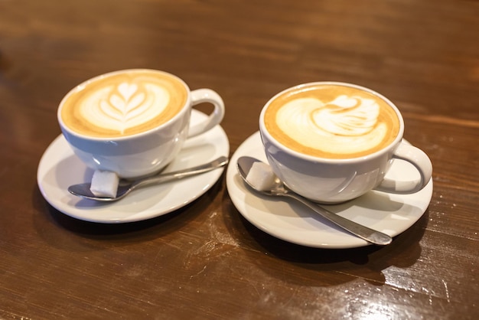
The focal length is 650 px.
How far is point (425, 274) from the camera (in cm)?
44.5
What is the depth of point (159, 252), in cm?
47.5
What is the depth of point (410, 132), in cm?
58.1
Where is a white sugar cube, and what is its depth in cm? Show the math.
Pixel: (104, 184)
Opposite edges: (91, 184), (118, 182)
Size in the image = sqrt((118 - 91)^2 + (184 - 182)^2) = 27 px
True size ≈ 2.1 cm
Distance from the camera = focal length * true size / size in the image = 650 * 2.1 / 27 = 50.6 cm
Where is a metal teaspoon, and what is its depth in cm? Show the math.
Pixel: (146, 181)
Opposite edges: (71, 193), (227, 162)
Size in the image = sqrt((227 - 71)^2 + (193 - 162)^2) = 159 px
True size ≈ 12.6 cm
Distance from the camera = focal length * true size / size in the image = 650 * 12.6 / 159 = 51.5 cm
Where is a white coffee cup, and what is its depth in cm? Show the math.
Pixel: (334, 143)
Opposite edges: (259, 120), (431, 168)
Size in the image = sqrt((431 - 259)^2 + (168 - 120)^2) = 179 px
True size ≈ 12.7 cm
Distance from the camera = focal length * true size / size in the image = 650 * 12.7 / 179 = 46.1 cm
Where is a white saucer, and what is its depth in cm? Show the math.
Pixel: (314, 225)
Opposite edges: (231, 199), (421, 214)
Size in the image = sqrt((421 - 231)^2 + (214 - 199)^2) = 191 px
True size ≈ 13.9 cm
Distance from the camera = focal length * true size / size in the image = 650 * 13.9 / 191 = 47.3 cm
